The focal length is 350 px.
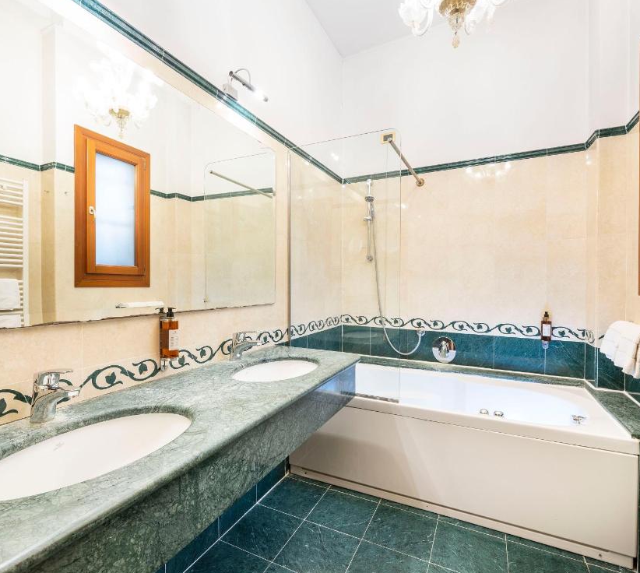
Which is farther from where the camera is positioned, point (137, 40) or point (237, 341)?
point (237, 341)

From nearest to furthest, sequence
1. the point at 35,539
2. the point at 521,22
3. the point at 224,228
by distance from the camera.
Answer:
the point at 35,539, the point at 224,228, the point at 521,22

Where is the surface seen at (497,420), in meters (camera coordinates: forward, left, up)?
(1.69, -0.86, -0.64)

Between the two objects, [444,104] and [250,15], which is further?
[444,104]

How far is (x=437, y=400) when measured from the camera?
96.7 inches

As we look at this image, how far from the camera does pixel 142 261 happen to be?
1.29m

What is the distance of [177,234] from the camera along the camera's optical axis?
144cm

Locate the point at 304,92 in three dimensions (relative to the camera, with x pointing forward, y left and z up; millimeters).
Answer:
(2399, 111, 1343)

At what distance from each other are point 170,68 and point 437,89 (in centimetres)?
199

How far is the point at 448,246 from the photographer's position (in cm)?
261

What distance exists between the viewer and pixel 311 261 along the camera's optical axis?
245cm

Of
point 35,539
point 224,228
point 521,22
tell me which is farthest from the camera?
point 521,22

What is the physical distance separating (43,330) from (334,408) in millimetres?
1124

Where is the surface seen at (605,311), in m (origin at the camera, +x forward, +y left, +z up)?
(2.03, -1.65, -0.14)

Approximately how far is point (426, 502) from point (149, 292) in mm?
1717

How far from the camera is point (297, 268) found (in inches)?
92.1

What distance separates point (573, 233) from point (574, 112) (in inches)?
30.7

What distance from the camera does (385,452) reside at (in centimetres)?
193

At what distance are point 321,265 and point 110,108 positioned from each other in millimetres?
1599

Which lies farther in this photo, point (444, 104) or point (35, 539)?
point (444, 104)

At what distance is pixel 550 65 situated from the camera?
229 cm

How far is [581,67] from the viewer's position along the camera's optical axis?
7.27 feet

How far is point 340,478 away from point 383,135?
212cm
